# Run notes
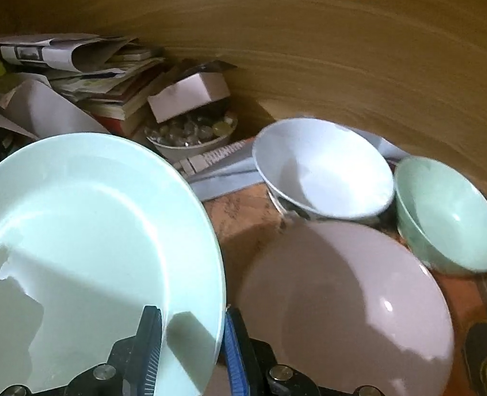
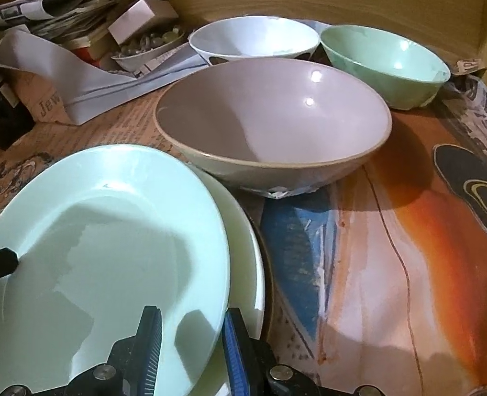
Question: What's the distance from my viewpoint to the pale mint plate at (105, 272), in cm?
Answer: 15 cm from the camera.

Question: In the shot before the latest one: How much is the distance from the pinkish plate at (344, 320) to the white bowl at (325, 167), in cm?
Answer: It's about 17 cm.

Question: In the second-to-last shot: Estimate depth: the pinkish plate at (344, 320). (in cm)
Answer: Close to 20 cm.

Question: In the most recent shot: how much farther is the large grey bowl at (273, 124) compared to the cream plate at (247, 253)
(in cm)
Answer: Roughly 11 cm.

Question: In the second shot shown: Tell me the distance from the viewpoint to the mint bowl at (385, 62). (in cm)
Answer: Estimated at 30 cm.

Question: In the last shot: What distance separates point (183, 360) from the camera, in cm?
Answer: Close to 10 cm.

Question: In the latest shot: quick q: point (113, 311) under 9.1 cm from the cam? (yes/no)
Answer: No

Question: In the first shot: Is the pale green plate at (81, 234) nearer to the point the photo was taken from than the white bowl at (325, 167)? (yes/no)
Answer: Yes

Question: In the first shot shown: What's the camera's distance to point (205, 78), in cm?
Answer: Approximately 29 cm.

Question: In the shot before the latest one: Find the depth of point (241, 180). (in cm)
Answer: It's roughly 32 cm from the lens.

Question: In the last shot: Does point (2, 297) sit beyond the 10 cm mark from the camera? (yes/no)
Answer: Yes

